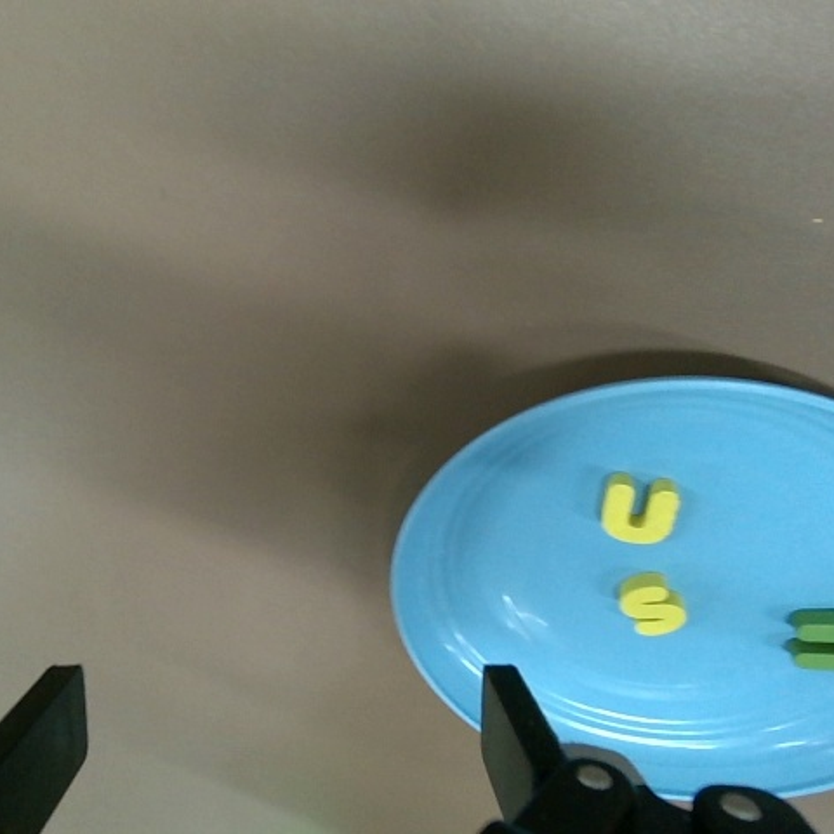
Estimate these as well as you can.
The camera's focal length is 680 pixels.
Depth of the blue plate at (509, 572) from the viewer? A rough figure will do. ~27 centimeters.
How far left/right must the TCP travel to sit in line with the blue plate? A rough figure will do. Right: 8 centimeters.
